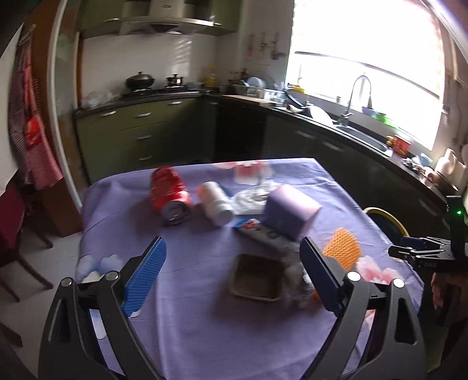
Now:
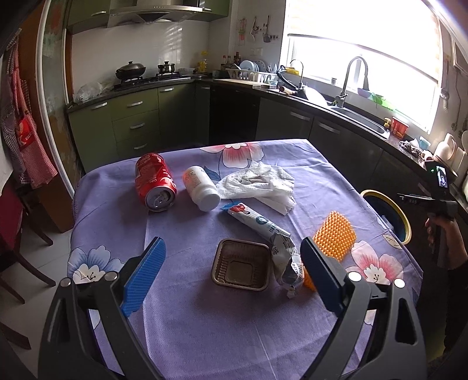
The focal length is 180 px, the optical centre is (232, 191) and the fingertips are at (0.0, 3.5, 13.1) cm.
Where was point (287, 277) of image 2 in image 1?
[299, 289]
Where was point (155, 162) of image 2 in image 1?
[170, 176]
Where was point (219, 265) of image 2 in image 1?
[234, 277]
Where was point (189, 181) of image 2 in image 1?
[205, 197]
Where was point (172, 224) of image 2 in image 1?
[187, 237]
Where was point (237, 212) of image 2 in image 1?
[251, 228]
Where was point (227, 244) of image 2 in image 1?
[243, 258]
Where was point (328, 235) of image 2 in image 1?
[336, 250]
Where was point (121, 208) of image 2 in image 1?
[134, 218]
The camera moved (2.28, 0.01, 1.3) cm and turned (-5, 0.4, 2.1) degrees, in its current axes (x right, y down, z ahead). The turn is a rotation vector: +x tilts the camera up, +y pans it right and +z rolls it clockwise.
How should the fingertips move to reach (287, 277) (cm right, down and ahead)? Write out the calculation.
In image 1: (299, 289)
Lens distortion: too large to triangulate
Depth by eye ≈ 17.3 cm
Right of the camera ≈ 6.0 cm
Down from the camera ≈ 9.3 cm
Offset = (right, down, depth) − fingertips = (6.0, 9.3, 17.3) − (0.0, 3.5, 13.1) = (6.0, 5.8, 4.2) cm
Would the fingertips close on that exact spot? no
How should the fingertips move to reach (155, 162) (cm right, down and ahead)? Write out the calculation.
In image 1: (170, 176)
Lens distortion: too large to triangulate
Depth by eye ≈ 30.6 cm
Right of the camera ≈ -14.0 cm
Down from the camera ≈ -5.3 cm
Offset = (right, down, depth) − fingertips = (-14.0, -5.3, 30.6) − (0.0, 3.5, 13.1) = (-14.0, -8.8, 17.5) cm
Would the fingertips close on that exact spot? no
